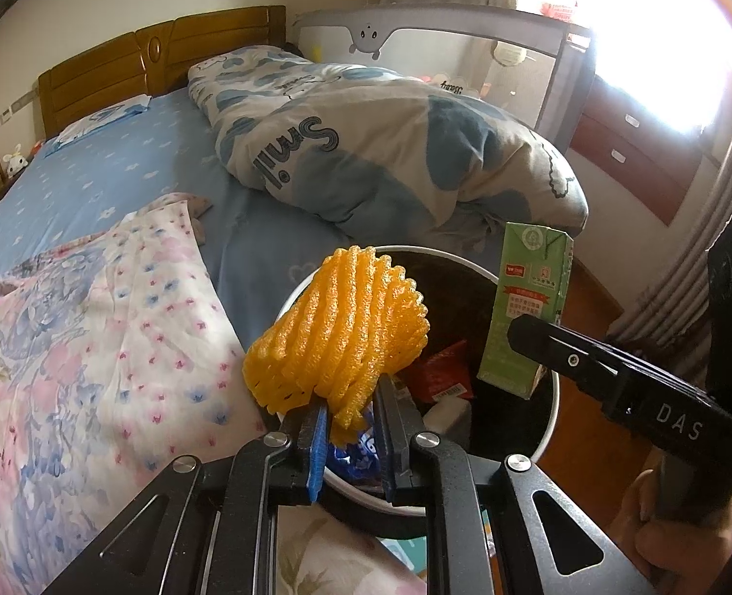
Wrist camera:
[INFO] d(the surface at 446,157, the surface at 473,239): 17 cm
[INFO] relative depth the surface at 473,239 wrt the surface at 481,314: 19 cm
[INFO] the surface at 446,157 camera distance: 32 cm
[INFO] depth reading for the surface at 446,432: 21 cm
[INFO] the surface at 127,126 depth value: 86 cm
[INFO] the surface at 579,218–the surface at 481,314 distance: 35 cm
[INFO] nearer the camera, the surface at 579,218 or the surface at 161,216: the surface at 161,216
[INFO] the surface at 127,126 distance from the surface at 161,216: 120 cm
